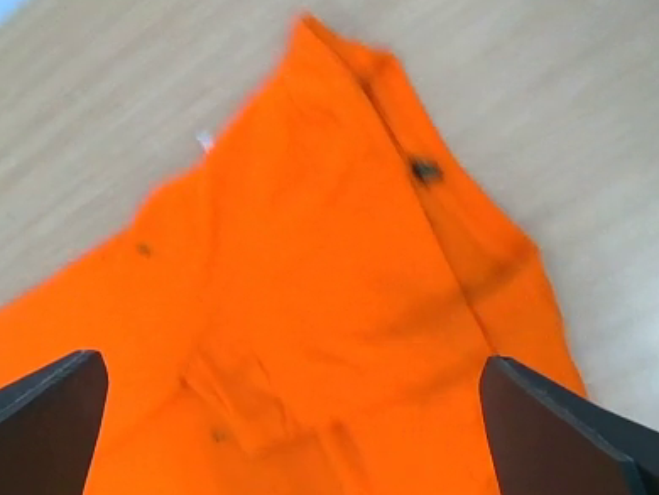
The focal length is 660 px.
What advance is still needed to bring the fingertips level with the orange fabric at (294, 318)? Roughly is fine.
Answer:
157 millimetres
